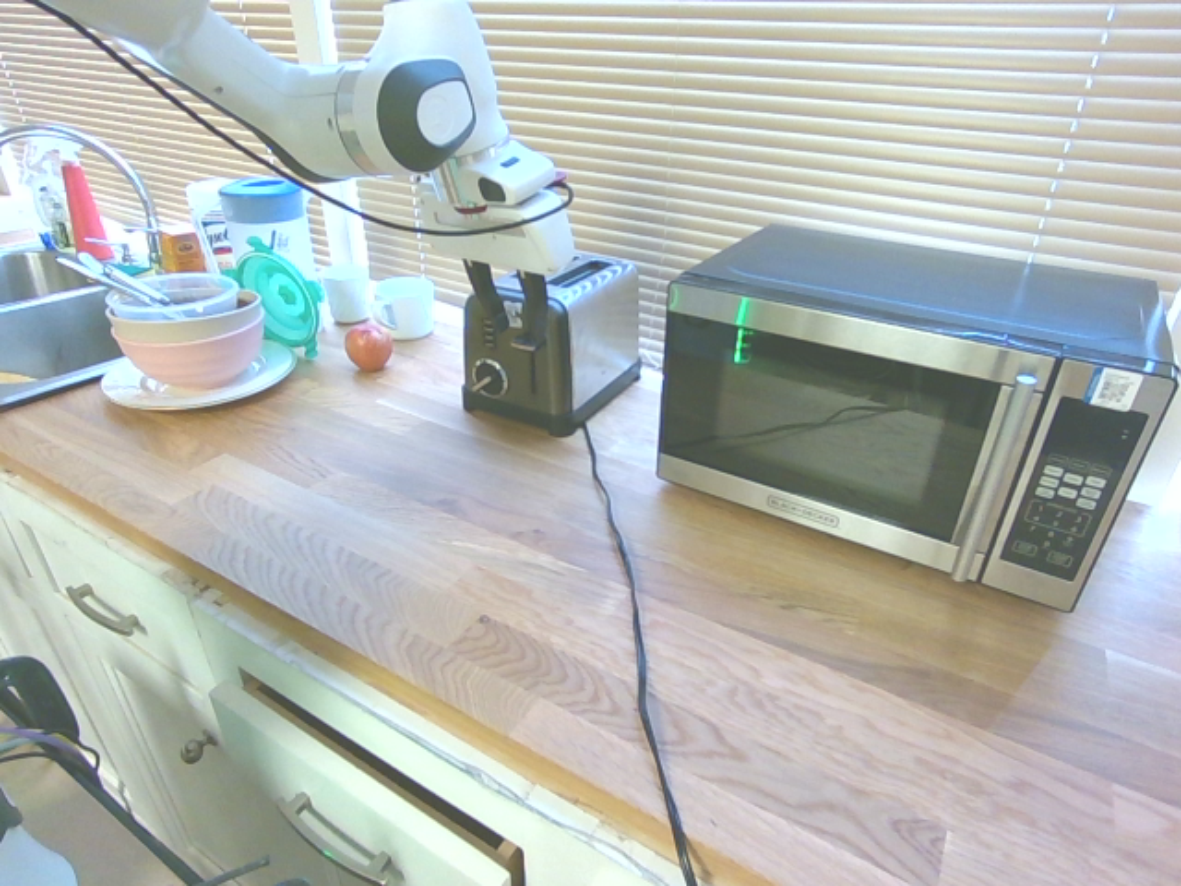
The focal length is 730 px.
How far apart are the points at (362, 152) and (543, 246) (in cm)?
18.1
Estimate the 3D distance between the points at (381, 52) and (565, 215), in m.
0.209
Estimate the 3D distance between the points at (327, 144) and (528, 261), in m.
0.211
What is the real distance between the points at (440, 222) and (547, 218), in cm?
16.4
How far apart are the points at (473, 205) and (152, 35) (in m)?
0.320
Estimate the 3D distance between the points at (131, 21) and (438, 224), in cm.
38.9
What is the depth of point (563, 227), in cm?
71.0
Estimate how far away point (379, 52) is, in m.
0.592
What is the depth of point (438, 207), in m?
0.789
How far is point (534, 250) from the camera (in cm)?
72.3
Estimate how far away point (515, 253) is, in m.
0.746
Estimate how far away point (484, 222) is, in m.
0.753
